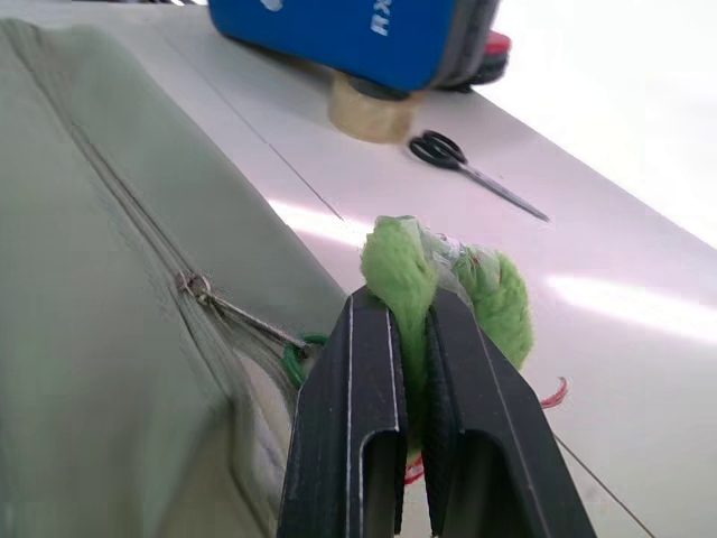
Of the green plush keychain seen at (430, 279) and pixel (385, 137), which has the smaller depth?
green plush keychain seen at (430, 279)
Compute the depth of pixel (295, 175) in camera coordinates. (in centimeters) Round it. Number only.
41
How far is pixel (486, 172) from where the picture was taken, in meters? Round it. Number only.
0.52
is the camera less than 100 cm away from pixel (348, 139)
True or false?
true
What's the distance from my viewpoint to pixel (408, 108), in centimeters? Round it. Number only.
48
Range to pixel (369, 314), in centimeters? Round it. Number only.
8
